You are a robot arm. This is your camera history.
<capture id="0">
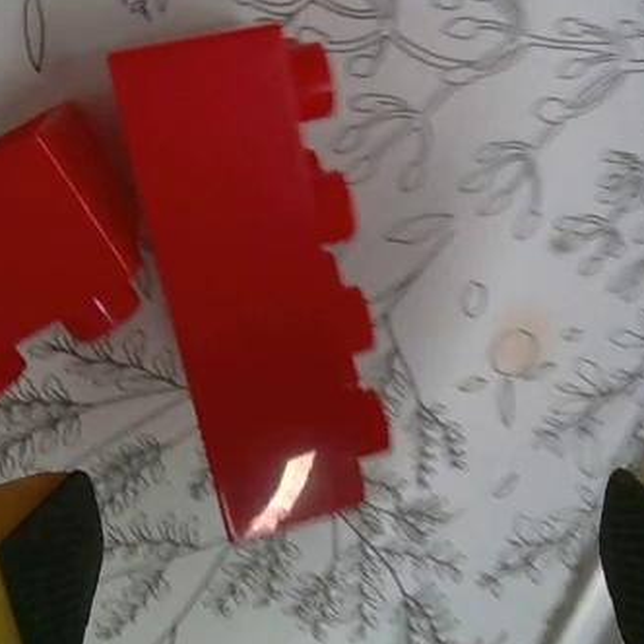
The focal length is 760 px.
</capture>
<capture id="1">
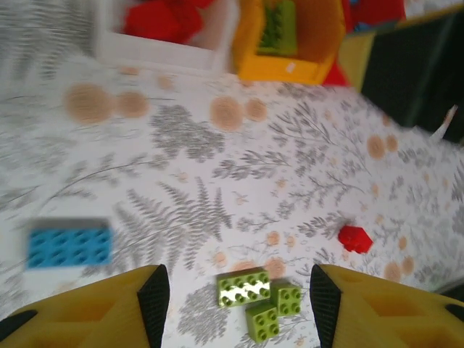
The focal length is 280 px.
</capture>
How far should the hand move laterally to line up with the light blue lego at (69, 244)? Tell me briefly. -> Should be 5.6 in to the left.
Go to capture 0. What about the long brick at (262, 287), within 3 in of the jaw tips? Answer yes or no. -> Yes.
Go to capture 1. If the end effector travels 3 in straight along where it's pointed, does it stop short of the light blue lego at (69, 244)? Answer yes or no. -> Yes.
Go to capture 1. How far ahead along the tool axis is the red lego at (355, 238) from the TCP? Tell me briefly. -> 9.0 in more.
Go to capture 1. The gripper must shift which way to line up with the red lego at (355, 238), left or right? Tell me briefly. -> Right for the red lego at (355, 238).
